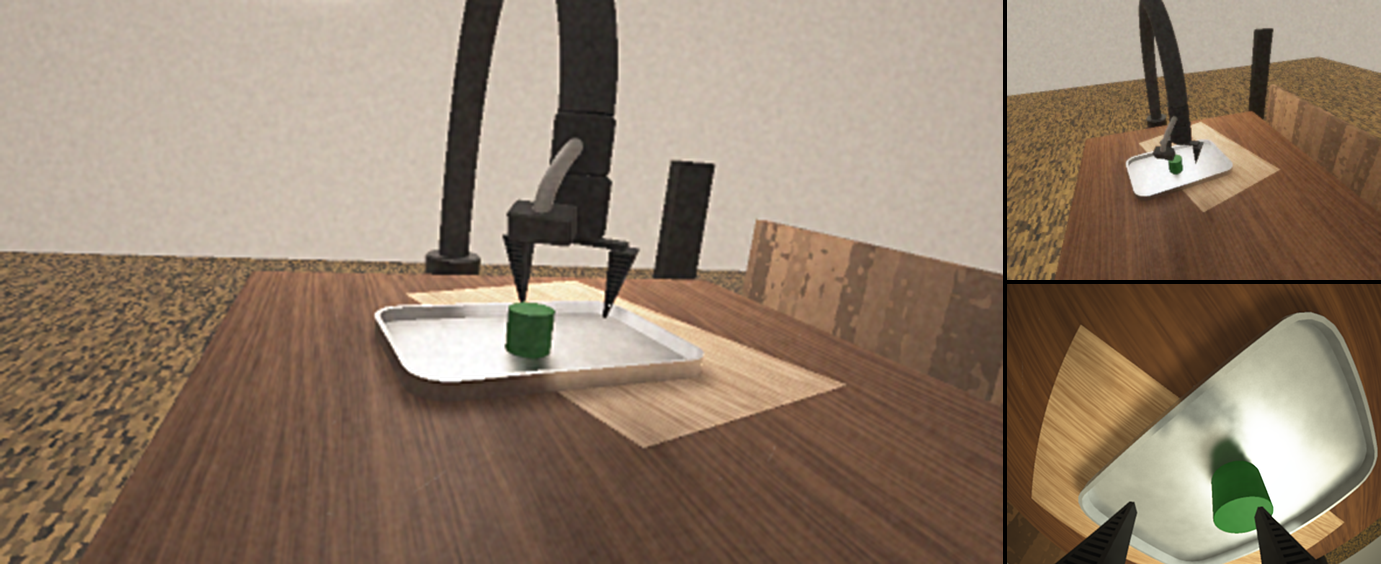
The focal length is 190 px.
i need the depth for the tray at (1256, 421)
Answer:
Close to 5.7 inches.
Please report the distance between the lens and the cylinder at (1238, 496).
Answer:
Its depth is about 4.8 inches.
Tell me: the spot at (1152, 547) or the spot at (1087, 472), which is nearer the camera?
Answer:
The spot at (1087, 472) is the nearer one.
